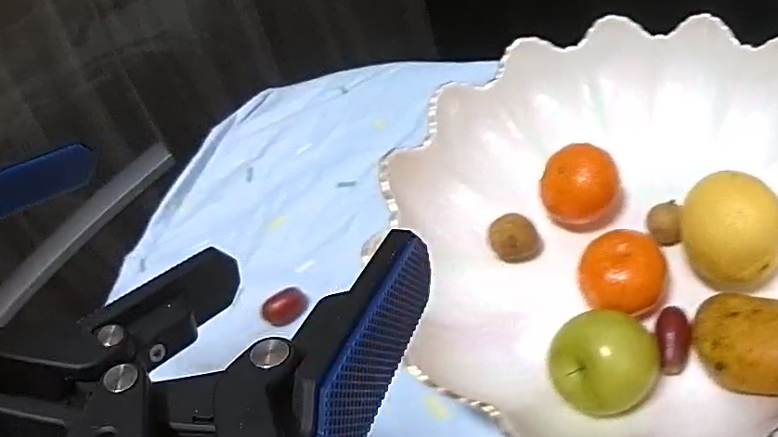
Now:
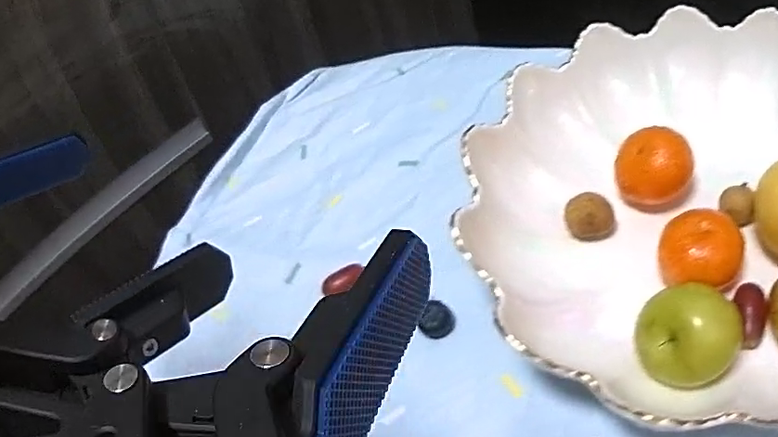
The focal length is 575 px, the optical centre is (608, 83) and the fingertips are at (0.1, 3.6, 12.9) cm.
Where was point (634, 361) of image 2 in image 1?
[548, 388]
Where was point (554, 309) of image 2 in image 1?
[474, 333]
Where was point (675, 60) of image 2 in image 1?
[606, 72]
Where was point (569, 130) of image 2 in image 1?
[495, 149]
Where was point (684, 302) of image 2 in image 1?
[593, 331]
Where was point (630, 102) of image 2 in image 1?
[560, 117]
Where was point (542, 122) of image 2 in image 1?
[466, 142]
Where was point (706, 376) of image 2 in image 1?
[618, 405]
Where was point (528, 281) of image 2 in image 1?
[449, 305]
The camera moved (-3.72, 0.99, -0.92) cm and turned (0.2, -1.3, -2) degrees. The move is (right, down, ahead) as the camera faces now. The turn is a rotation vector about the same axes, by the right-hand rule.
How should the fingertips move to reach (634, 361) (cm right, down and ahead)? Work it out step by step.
In image 1: (548, 388)
Lens distortion: too large to triangulate
Depth by eye ≈ 24.7 cm
Right of the camera ≈ 1.2 cm
Down from the camera ≈ 13.1 cm
From the fingertips = (right, down, depth) - fingertips = (1.2, 13.1, 24.7) - (0.1, 3.6, 12.9) = (1.1, 9.5, 11.8) cm
If I closed now, would that point be between the fingertips? no
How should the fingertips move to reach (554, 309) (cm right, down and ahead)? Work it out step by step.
In image 1: (474, 333)
Lens distortion: too large to triangulate
Depth by eye ≈ 26.4 cm
Right of the camera ≈ -2.6 cm
Down from the camera ≈ 11.0 cm
From the fingertips = (right, down, depth) - fingertips = (-2.6, 11.0, 26.4) - (0.1, 3.6, 12.9) = (-2.7, 7.4, 13.5) cm
If I closed now, would that point be between the fingertips? no
